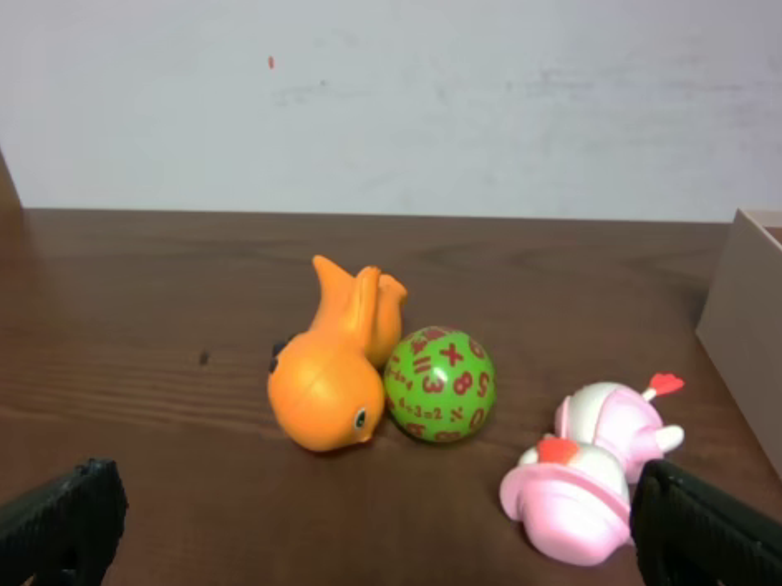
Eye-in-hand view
Would the green ball make it through a 10 centimetres-wide passage? (Y/N)
Y.
Estimate how far from the lens the green ball is.
About 29.4 centimetres.
